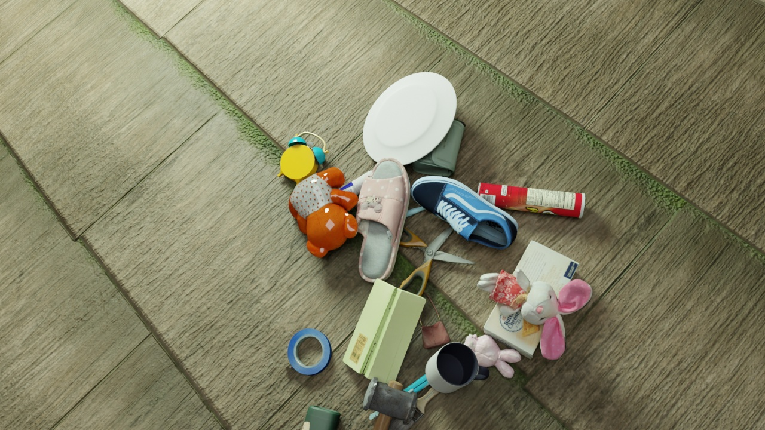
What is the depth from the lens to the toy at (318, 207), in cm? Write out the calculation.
Edges: (310, 175), (342, 244)
True size parallel to the image plane: about 16.6 cm
Apparent size = sqrt((342 - 310)^2 + (244 - 175)^2) = 76 px
Focal length: about 550 px
Depth = focal length * true size / apparent size = 550 * 16.6 / 76 = 120.1 cm
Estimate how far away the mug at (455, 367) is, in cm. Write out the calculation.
Edges: (427, 379), (475, 355)
True size parallel to the image plane: about 10.3 cm
Apparent size = sqrt((475 - 427)^2 + (379 - 355)^2) = 54 px
Depth = focal length * true size / apparent size = 550 * 10.3 / 54 = 104.9 cm
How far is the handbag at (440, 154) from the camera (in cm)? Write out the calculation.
Edges: (463, 123), (416, 172)
True size parallel to the image plane: about 15.2 cm
Apparent size = sqrt((463 - 416)^2 + (172 - 123)^2) = 68 px
Depth = focal length * true size / apparent size = 550 * 15.2 / 68 = 122.9 cm
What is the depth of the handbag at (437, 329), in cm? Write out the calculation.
Edges: (426, 296), (446, 343)
True size parallel to the image plane: about 10.5 cm
Apparent size = sqrt((446 - 426)^2 + (343 - 296)^2) = 51 px
Depth = focal length * true size / apparent size = 550 * 10.5 / 51 = 113.2 cm
